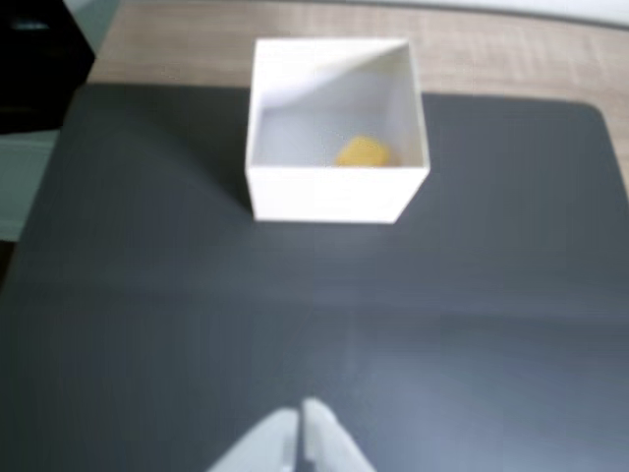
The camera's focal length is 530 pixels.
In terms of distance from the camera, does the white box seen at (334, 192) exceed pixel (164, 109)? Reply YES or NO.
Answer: NO
